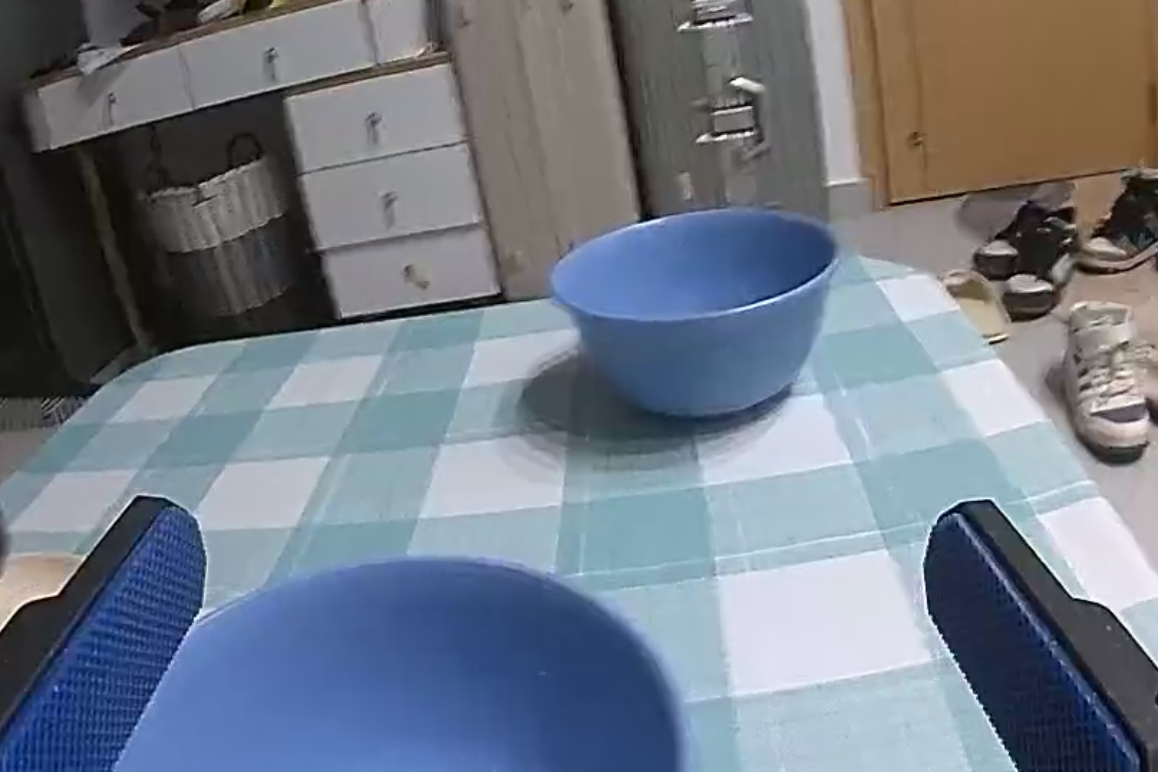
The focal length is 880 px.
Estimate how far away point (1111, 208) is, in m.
1.675
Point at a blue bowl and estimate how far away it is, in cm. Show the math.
Location: (742, 330)
Edge pixels: (570, 312), (821, 312)
Apparent size = 821 - 570 = 251 px
Real size ~ 13.2 cm
Distance from the camera = focal length * real size / apparent size = 880 * 13.2 / 251 = 46.3 cm
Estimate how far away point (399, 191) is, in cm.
171.6
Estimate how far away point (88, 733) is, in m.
0.075
